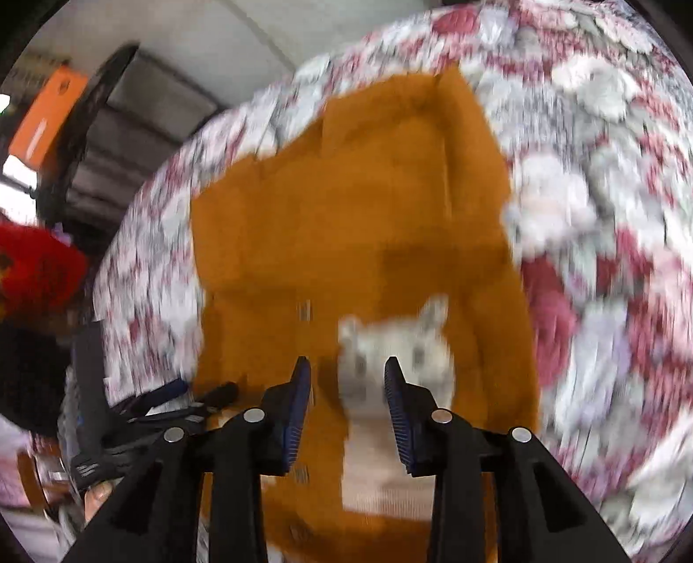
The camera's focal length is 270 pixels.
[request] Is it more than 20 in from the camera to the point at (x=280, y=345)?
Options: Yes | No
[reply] No
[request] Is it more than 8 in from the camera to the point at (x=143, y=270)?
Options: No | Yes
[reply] Yes
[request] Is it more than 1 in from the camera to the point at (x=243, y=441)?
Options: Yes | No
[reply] Yes
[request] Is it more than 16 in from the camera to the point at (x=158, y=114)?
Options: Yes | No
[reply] Yes
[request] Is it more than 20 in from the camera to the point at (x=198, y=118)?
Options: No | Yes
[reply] Yes
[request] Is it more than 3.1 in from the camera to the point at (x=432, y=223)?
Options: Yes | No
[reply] Yes
